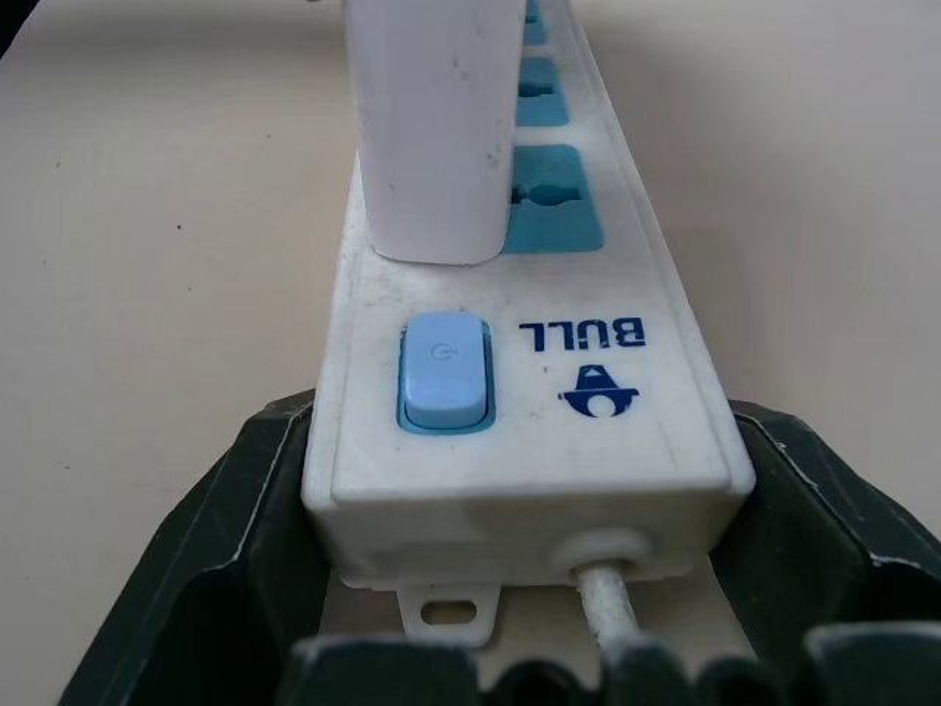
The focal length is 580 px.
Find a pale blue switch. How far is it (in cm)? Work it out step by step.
Position in the image: (440, 371)
Edge pixels: (400, 371), (491, 371)
Apparent size = 491 − 400 = 91 px
Physical size ≈ 1.2 cm
Depth = focal length × physical size / apparent size = 580 × 1.2 / 91 = 7.6 cm
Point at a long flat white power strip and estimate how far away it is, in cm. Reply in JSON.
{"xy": [588, 383], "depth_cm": 7.8}
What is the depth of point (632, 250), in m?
0.10
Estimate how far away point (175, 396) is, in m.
0.12
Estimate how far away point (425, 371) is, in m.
0.07
